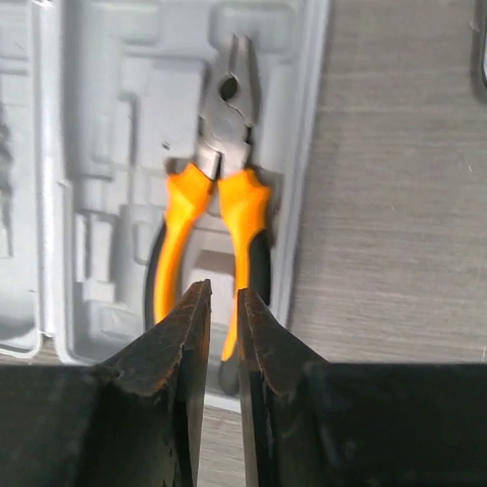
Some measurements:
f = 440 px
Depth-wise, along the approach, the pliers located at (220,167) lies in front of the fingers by 0.069m.
